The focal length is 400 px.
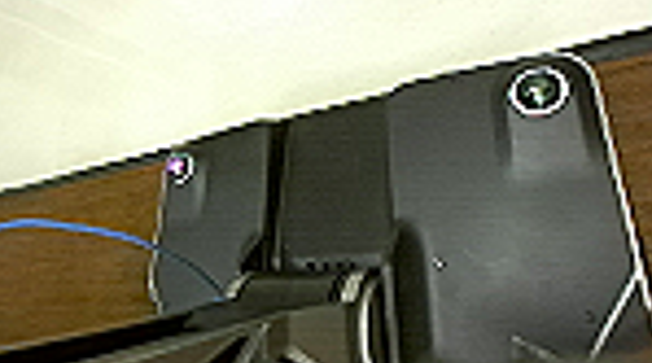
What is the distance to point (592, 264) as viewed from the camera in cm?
37.4

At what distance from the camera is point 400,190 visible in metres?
0.47

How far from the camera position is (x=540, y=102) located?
0.42 metres

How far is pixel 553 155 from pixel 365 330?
0.26 metres

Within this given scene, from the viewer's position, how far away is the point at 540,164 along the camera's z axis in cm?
41.1

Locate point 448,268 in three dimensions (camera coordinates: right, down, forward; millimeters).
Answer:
(132, 94, 428)

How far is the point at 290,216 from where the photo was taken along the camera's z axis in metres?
0.58

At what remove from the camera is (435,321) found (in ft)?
1.38

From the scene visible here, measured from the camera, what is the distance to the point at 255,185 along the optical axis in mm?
586

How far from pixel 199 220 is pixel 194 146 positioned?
12.8 centimetres

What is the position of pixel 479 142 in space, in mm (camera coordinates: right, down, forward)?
(171, -44, 442)

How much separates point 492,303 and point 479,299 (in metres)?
0.01

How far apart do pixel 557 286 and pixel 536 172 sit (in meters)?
0.12

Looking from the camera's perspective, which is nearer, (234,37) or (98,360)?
(98,360)

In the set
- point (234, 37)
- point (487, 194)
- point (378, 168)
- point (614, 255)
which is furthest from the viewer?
point (234, 37)

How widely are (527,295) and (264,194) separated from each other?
353 mm

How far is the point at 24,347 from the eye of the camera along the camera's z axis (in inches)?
8.16

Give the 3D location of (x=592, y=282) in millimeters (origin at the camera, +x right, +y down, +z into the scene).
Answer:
(250, 94, 371)

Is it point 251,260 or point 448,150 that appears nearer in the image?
point 448,150

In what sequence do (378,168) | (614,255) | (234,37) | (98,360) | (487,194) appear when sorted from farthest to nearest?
(234,37) → (378,168) → (487,194) → (614,255) → (98,360)

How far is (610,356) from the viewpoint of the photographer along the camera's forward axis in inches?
13.49

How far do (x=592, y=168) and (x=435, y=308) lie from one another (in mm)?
212
